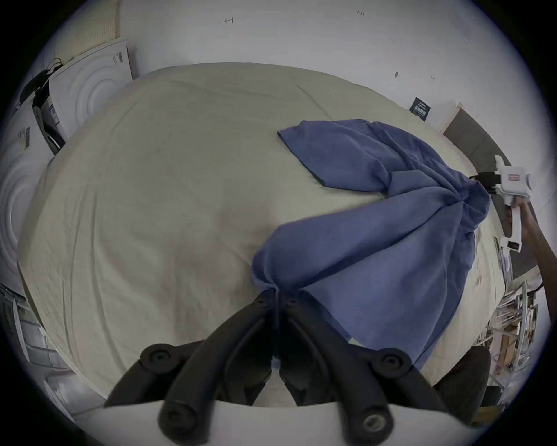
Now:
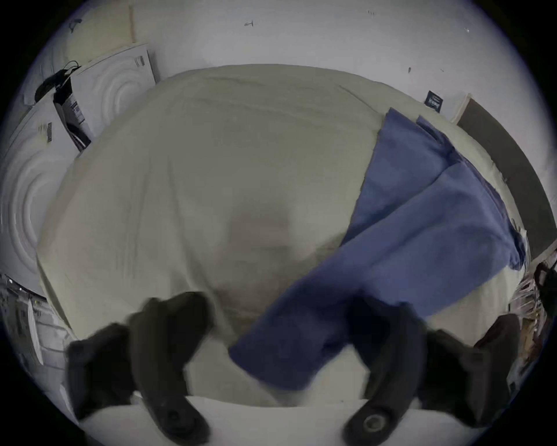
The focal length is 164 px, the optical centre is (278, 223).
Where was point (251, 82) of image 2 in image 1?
[201, 86]
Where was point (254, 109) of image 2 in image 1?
[180, 123]
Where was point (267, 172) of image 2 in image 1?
[152, 210]
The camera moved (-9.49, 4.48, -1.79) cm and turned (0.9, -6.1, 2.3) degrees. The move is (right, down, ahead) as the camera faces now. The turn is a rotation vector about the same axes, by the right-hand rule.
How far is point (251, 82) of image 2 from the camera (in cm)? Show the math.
Same point in image 1: (201, 86)
Lens distortion: too large to triangulate
Depth by eye: about 31.4 cm
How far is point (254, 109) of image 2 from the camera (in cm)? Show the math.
Same point in image 1: (180, 123)
Lens distortion: too large to triangulate
Depth by eye: about 22.6 cm
